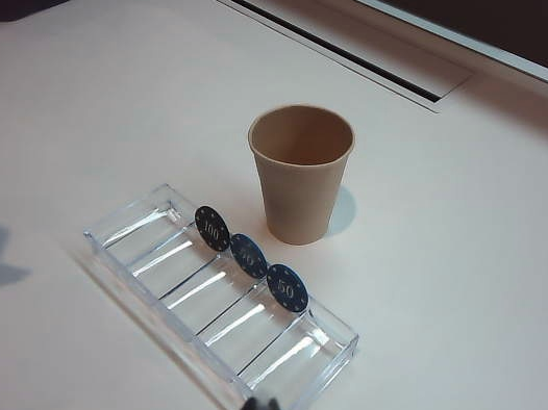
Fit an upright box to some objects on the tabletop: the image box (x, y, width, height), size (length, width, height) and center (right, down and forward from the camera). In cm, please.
- brown paper cup: [248, 105, 106, 140]; [7.3, 7.0, 9.2]; [2.0, -1.8, 37.2] cm

